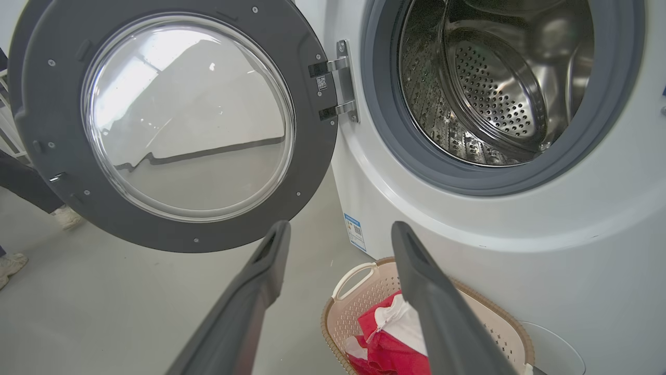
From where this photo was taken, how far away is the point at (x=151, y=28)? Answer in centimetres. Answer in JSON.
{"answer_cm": 32.9}

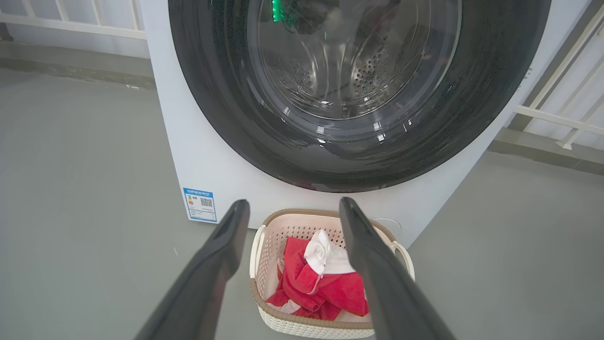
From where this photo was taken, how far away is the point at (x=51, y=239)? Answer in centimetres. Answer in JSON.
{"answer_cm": 47.5}

